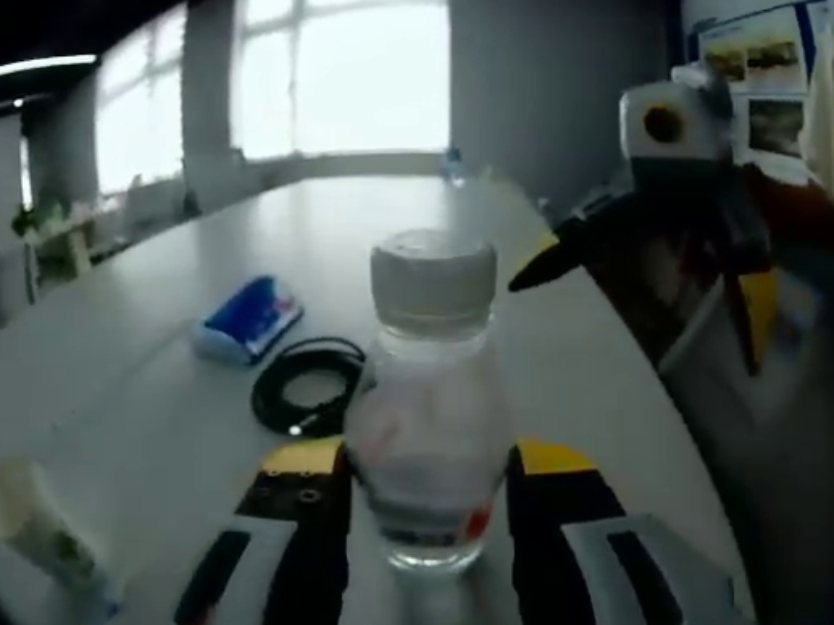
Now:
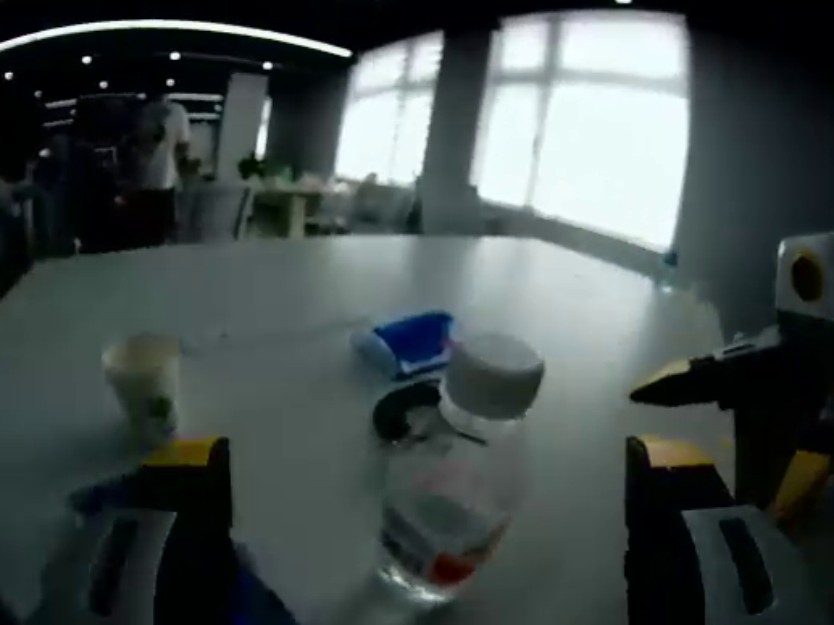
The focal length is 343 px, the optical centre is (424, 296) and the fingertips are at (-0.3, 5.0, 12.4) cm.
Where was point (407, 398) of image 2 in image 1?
[274, 378]
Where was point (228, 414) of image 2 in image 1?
[118, 498]
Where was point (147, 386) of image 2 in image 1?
[37, 528]
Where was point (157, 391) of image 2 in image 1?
[48, 528]
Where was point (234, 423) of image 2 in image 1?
[132, 508]
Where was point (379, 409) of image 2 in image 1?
[255, 404]
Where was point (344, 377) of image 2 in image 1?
[201, 389]
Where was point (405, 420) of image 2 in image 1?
[287, 401]
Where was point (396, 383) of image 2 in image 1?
[254, 368]
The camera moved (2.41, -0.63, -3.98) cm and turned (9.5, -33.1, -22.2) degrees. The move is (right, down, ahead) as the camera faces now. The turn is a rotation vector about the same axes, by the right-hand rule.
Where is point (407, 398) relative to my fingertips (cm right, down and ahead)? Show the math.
Match in image 1: (274, 378)
Lens distortion: too large to triangulate
Depth ≈ 34.4 cm
Right of the camera ≈ -1.8 cm
Down from the camera ≈ 10.5 cm
Offset = (right, down, depth) − fingertips = (-1.8, 10.5, 34.4) − (-0.3, 5.0, 12.4) = (-1.5, 5.5, 22.0) cm
Between the fingers? no
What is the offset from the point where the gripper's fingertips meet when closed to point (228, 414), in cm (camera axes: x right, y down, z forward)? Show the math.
Match in image 1: (118, 498)
Lens distortion: too large to triangulate
Depth ≈ 26.8 cm
Right of the camera ≈ -18.3 cm
Down from the camera ≈ 11.0 cm
Offset = (right, down, depth) − fingertips = (-18.3, 11.0, 26.8) − (-0.3, 5.0, 12.4) = (-18.0, 6.0, 14.4) cm
Between the fingers? no
